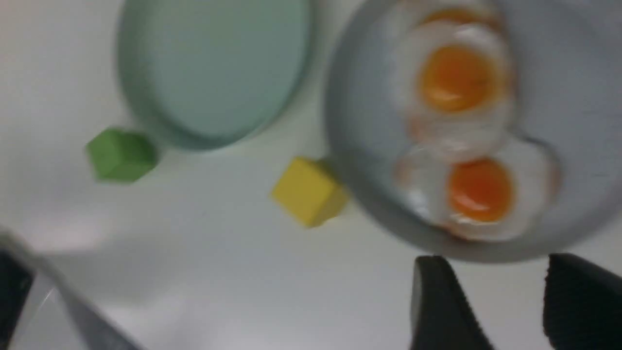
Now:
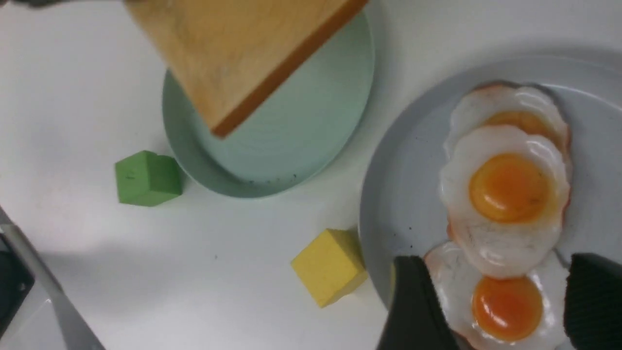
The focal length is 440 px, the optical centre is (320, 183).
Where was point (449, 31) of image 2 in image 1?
out of view
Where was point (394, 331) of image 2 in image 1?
on the gripper
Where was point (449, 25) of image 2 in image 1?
out of view
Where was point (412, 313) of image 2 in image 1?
on the gripper
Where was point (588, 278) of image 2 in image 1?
on the gripper
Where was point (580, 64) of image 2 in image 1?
out of view
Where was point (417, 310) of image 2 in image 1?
on the gripper
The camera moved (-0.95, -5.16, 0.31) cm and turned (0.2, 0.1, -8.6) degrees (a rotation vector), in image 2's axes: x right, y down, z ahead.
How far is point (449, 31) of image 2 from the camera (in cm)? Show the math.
In image 1: out of view, so can't triangulate
Depth ≈ 30.1 cm
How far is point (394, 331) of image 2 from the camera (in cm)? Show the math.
In image 1: it moves with the camera, so can't triangulate
Depth ≈ 8.6 cm
